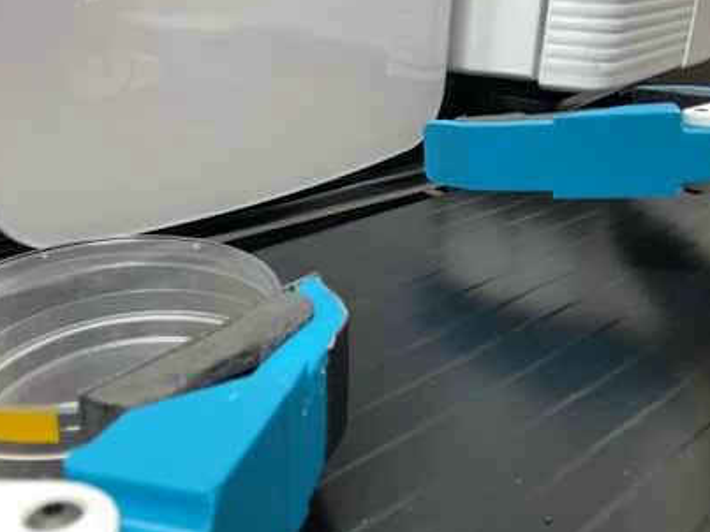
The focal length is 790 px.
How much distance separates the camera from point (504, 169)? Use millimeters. I'd say 314 millimeters.
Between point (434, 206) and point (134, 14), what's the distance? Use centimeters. roughly 17.0 centimeters
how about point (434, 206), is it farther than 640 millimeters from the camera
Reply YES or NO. NO
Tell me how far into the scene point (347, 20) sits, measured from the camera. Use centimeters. Close to 36.3 centimeters.
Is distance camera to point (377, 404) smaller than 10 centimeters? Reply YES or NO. NO
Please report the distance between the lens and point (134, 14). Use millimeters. About 277 millimeters from the camera.
